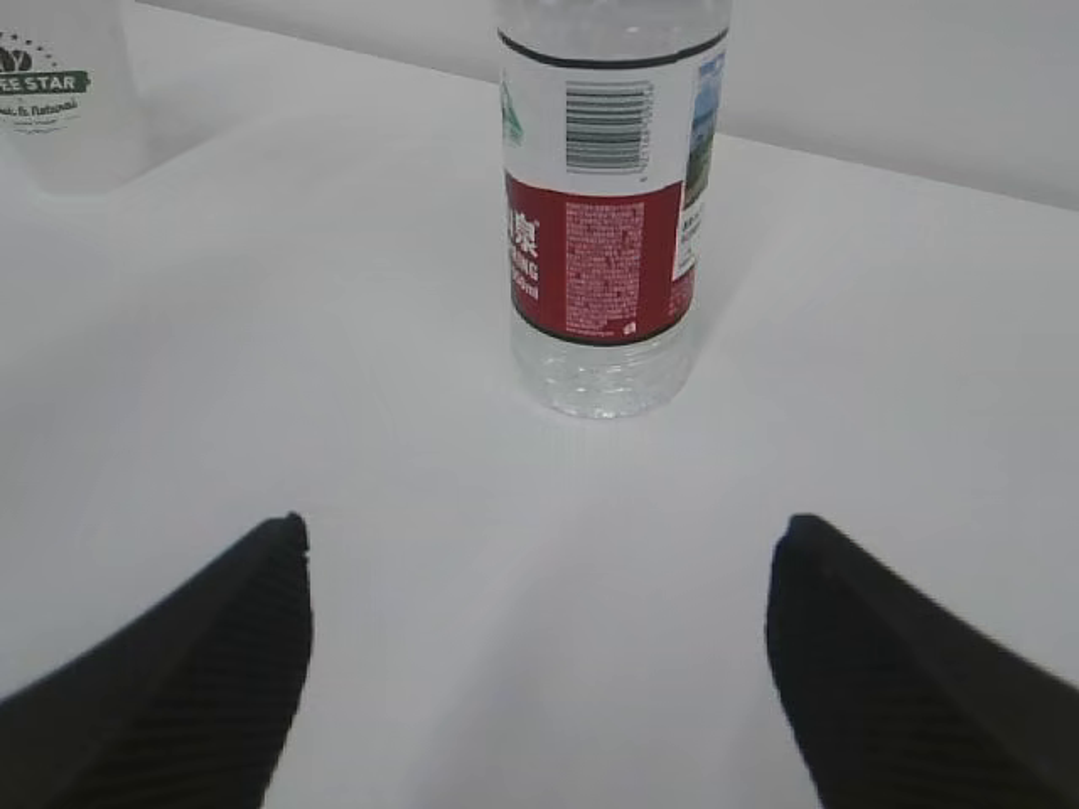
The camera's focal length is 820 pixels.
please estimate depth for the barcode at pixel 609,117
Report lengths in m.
The barcode at pixel 609,117 sits about 0.213 m away.
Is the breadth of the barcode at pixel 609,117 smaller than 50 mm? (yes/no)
Yes
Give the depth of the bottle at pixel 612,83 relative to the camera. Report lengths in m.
Its depth is about 0.208 m.
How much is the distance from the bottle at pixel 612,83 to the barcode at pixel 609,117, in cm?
Close to 0.9 cm.
